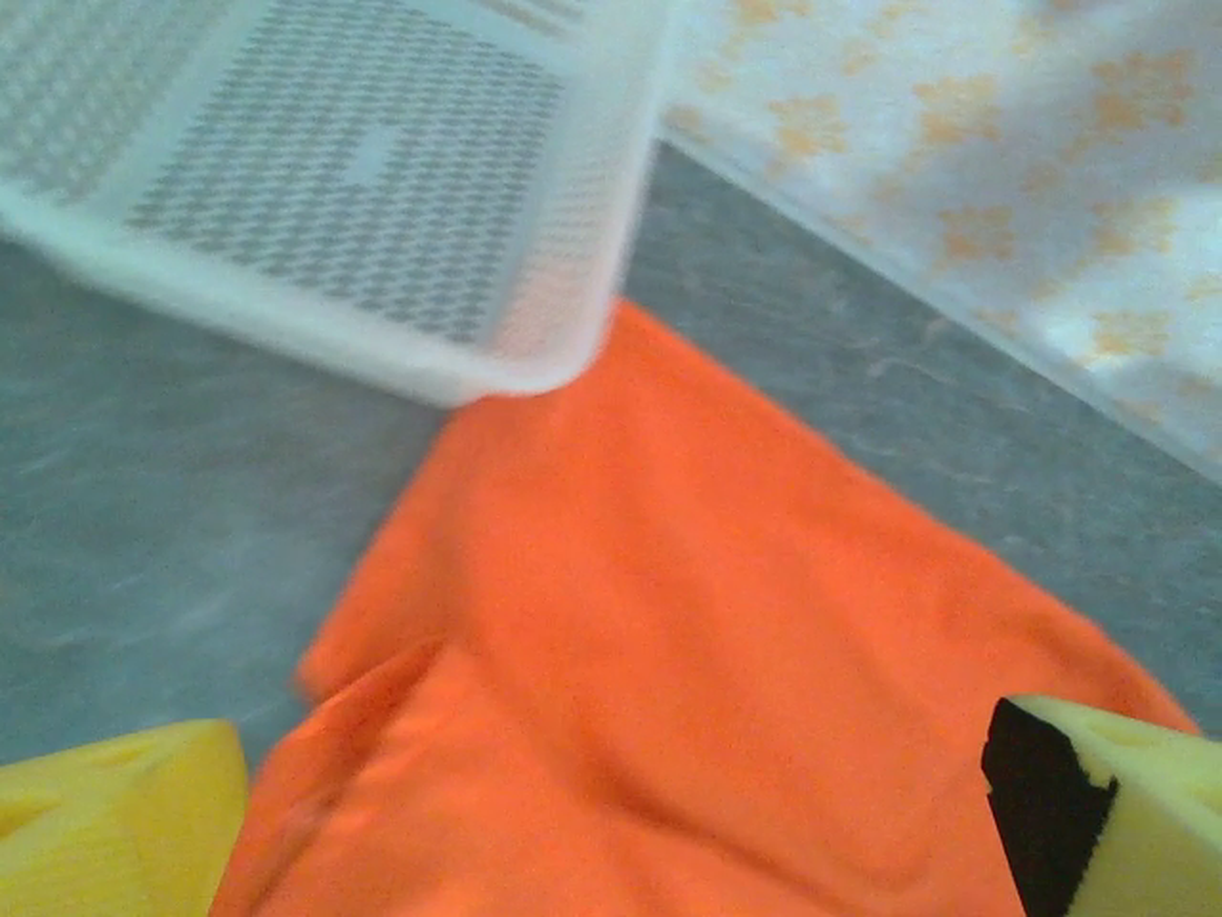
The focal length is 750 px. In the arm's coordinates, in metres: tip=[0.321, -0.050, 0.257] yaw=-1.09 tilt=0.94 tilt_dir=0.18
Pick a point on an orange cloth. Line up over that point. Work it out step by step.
Orange cloth: pixel (646, 660)
Spot straight below the gripper: (394, 782)
Error right in the image ≈ 0.109 m
Error up in the image ≈ 0.054 m
Image right, in the arm's axes = (cos(yaw), sin(yaw)) = (cos(-1.09), sin(-1.09)) = (0.462, -0.887)
Image up, in the arm's axes = (-sin(yaw), cos(yaw)) = (0.887, 0.462)
Move = error right × image right + error up × image up = 0.109 × (0.462, -0.887) + 0.054 × (0.887, 0.462) = (0.098, -0.072) m
New position = tip + move = (0.321, -0.050) + (0.098, -0.072) = (0.419, -0.122) m
Distance to move = √(0.098² + (-0.072)²) = 0.122 m
Lined up already (within 0.02 m)? 0.122 ≥ 0.02, so no
